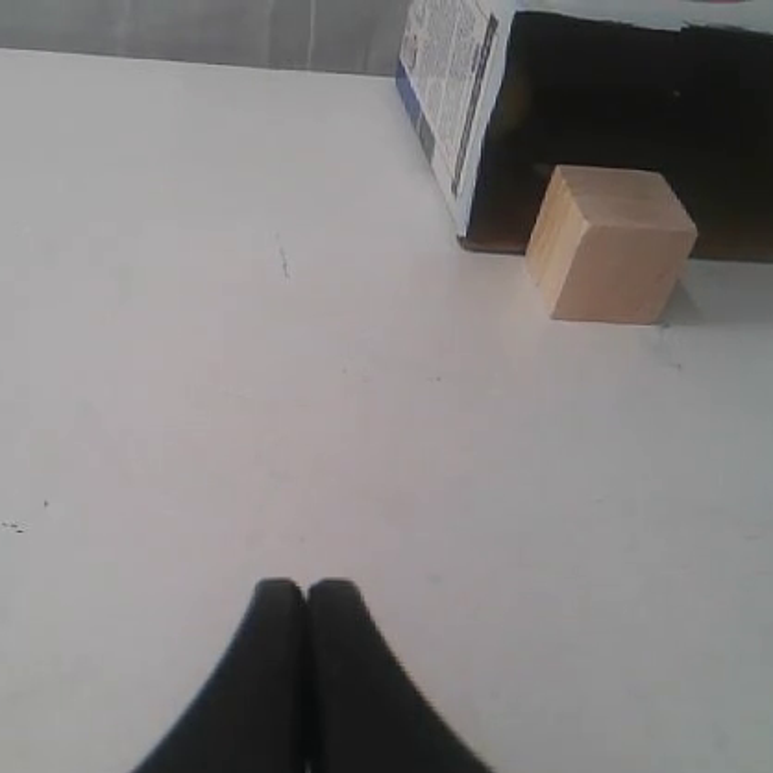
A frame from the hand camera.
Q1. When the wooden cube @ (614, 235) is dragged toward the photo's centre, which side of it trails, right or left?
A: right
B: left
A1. A

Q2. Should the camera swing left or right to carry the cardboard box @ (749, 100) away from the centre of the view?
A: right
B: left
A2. B

